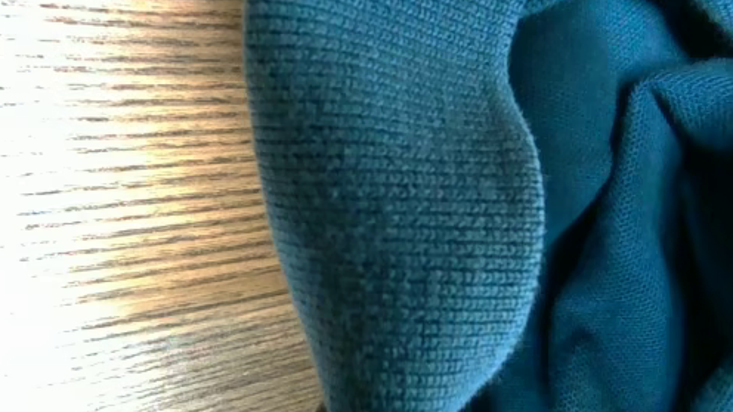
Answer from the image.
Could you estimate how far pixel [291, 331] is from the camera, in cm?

That's 10.8 centimetres.

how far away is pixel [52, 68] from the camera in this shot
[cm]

It's roughly 7.3 centimetres from the lens.

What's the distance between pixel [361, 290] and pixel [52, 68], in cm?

About 5.7 centimetres.

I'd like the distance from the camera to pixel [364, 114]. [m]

About 0.061 metres from the camera.

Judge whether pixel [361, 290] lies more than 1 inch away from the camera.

yes

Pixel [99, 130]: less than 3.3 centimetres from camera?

no

